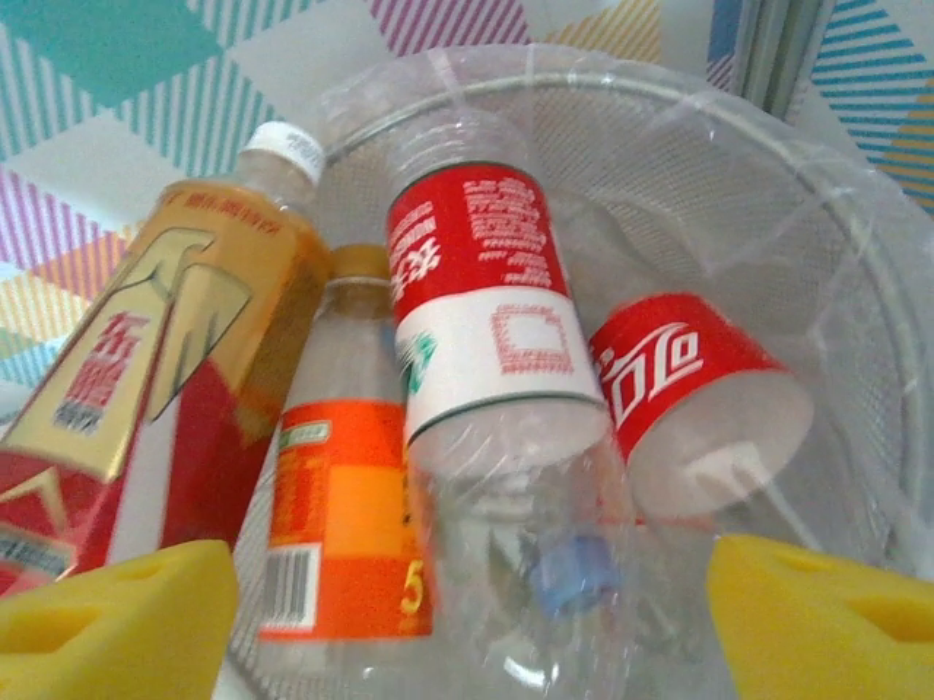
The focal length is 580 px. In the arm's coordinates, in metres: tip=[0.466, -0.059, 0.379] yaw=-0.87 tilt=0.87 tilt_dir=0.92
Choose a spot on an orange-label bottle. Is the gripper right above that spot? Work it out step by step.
Orange-label bottle: pixel (345, 568)
Where the gripper would land: (530, 573)
Offset right in the image ~ -0.059 m
Offset up in the image ~ 0.003 m
Image right, in the arm's axes = (cos(yaw), sin(yaw)) = (cos(-0.87), sin(-0.87)) = (0.645, -0.764)
Image up, in the arm's axes = (-sin(yaw), cos(yaw)) = (0.764, 0.645)
Move = offset right * image right + offset up * image up = -0.059 * (0.645, -0.764) + 0.003 * (0.764, 0.645) = (-0.036, 0.047) m
New position = tip + move = (0.466, -0.059) + (-0.036, 0.047) = (0.430, -0.012) m
Distance to move = sqrt((-0.036)**2 + 0.047**2) = 0.059 m
Lined up (within 0.02 m)? 0.059 >= 0.02, so no
